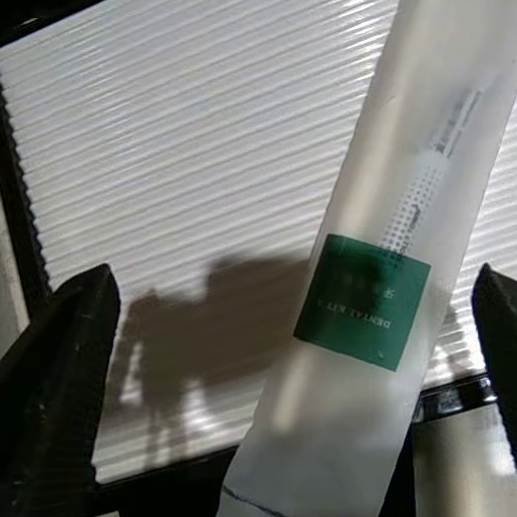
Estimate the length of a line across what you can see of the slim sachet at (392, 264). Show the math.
Physical size: about 3.6 cm
Endpoints: (317, 239), (453, 284)
Apparent size = sqrt((453 - 317)^2 + (284 - 239)^2) = 143 px
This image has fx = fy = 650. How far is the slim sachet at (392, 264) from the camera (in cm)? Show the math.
Distance from the camera = focal length * physical size / apparent size = 650 * 3.6 / 143 = 16.4 cm
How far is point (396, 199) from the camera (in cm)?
16.4
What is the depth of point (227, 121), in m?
0.187
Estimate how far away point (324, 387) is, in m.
0.164
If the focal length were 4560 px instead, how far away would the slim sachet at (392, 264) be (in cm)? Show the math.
Distance from the camera = focal length * physical size / apparent size = 4560 * 3.6 / 143 = 114.8 cm
